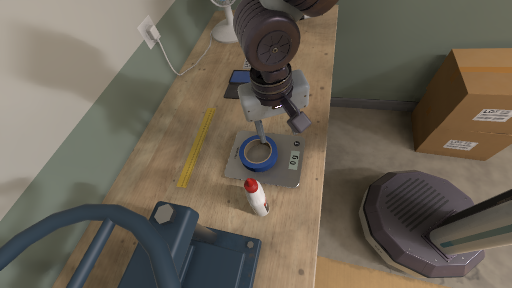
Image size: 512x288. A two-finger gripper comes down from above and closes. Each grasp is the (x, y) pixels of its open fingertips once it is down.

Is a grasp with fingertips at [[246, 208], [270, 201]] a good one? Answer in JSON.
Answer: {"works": false, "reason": "misses"}

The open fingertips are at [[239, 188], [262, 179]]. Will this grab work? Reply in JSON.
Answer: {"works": true}

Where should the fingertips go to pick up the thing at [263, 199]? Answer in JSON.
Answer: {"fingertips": [[236, 195], [266, 177]]}

